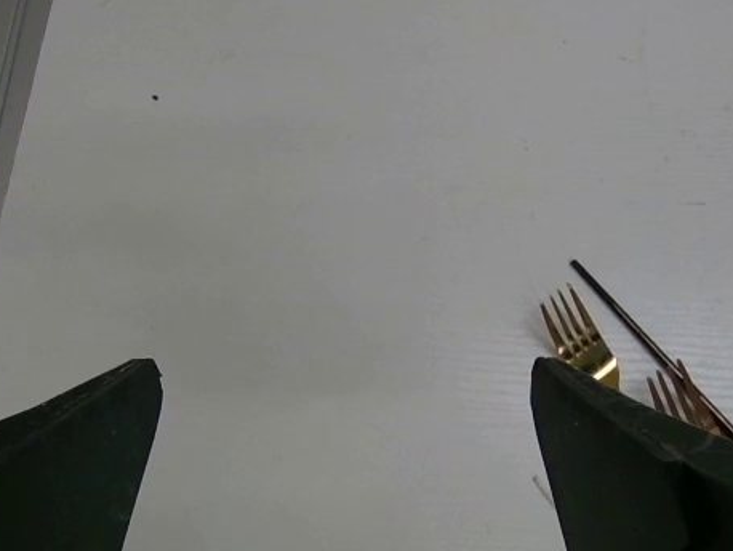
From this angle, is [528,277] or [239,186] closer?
[528,277]

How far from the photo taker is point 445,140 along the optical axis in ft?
1.20

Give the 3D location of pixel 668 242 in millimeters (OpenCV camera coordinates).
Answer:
(162, -18, 337)

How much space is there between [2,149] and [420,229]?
0.28 metres

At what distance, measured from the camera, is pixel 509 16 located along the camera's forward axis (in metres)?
0.39

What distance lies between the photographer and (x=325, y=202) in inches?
14.08

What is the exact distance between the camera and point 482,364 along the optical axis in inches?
12.64

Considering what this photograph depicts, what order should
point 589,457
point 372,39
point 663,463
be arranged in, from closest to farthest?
point 663,463 < point 589,457 < point 372,39

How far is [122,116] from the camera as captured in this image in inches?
15.20

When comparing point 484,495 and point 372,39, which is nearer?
point 484,495

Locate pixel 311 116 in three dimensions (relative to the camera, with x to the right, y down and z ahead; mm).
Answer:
(-33, -94, 377)

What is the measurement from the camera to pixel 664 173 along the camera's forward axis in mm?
351

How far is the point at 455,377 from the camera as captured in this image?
32.0 centimetres

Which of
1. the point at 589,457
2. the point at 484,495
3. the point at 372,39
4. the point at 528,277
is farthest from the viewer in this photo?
the point at 372,39

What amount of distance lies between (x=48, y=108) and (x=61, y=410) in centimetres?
34.4

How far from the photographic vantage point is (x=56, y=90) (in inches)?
15.57

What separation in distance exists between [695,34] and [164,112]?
32.4 centimetres

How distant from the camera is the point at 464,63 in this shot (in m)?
0.38

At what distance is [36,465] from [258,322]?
9.51 inches

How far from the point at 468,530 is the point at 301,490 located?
83 millimetres

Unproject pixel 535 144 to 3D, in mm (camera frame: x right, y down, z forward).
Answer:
(97, -74, 362)

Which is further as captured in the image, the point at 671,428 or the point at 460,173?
the point at 460,173

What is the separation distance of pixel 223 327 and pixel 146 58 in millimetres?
187
